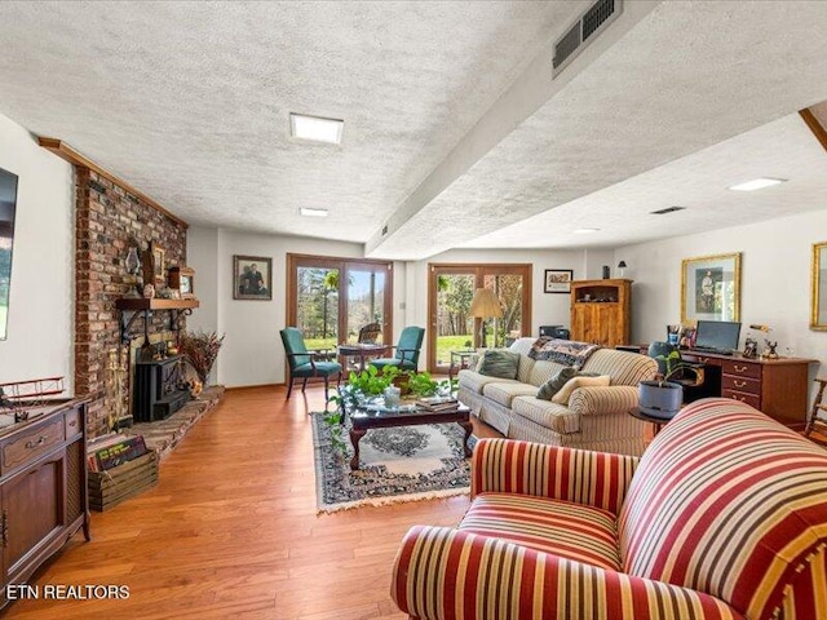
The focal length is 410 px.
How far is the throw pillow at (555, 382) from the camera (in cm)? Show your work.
Endpoints: (539, 399), (573, 367)
True size ~ 39.3 cm
Size in pixels = sqrt((573 - 539)**2 + (399 - 367)**2) = 47 px
Distance from the camera = focal length * true size / size in pixels = 410 * 39.3 / 47 = 342.8 cm
